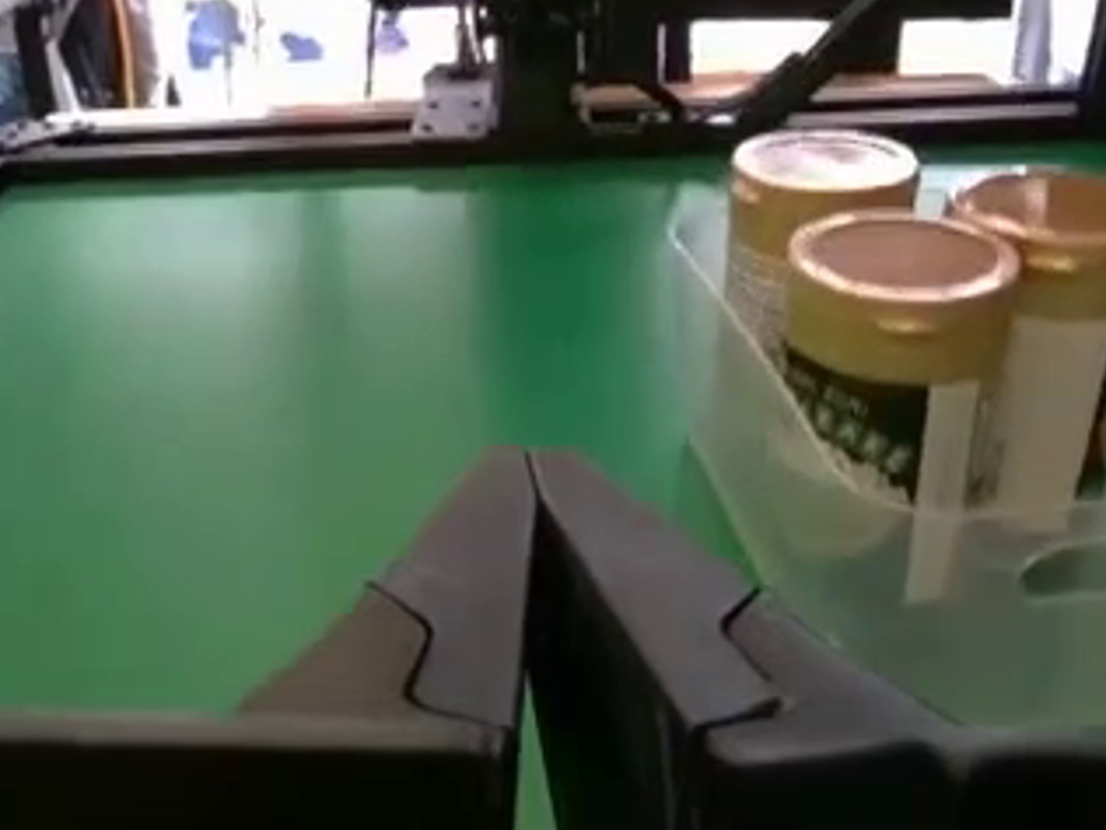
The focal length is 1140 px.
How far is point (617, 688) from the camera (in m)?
0.072
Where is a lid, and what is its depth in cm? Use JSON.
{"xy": [904, 278], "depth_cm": 29.1}
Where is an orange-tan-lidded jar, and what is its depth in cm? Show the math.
Pixel: (803, 173)
Opposite edges: (726, 280), (865, 137)
Size in the image = √((865 − 726)² + (280 − 137)²) = 199 px
Physical size ≈ 6.5 cm
Distance from the camera = focal length × physical size ÷ size in the image = 1140 × 6.5 ÷ 199 = 37.2 cm
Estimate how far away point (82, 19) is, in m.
2.426
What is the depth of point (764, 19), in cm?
99.5
